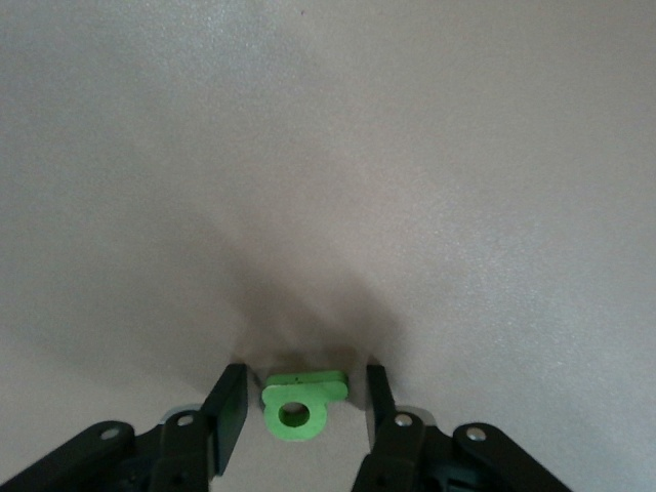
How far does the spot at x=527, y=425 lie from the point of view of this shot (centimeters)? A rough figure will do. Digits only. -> 16
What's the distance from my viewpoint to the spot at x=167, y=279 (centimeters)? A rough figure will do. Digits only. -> 15
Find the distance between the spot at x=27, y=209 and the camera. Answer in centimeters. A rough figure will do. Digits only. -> 14
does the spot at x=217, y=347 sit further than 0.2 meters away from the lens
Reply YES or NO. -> NO.
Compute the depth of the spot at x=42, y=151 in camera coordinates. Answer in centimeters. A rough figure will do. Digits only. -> 14
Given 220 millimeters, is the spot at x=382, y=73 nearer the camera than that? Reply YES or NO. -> YES.
